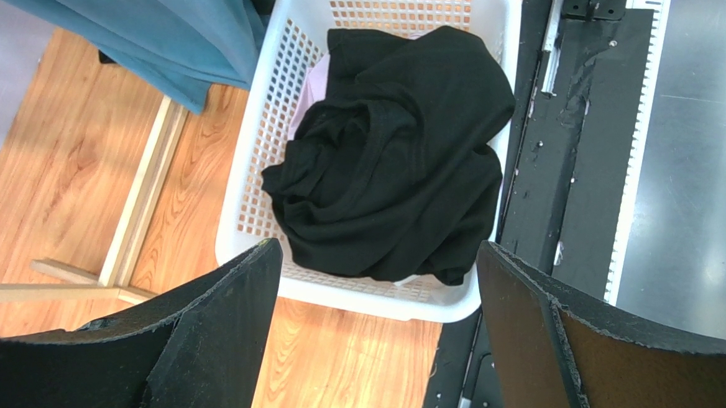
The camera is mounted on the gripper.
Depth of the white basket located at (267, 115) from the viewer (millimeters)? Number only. 449
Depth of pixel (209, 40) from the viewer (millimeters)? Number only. 469
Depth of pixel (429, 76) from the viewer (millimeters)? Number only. 360
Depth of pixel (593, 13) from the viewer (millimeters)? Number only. 475
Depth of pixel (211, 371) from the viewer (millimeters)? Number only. 91
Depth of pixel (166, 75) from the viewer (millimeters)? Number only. 512
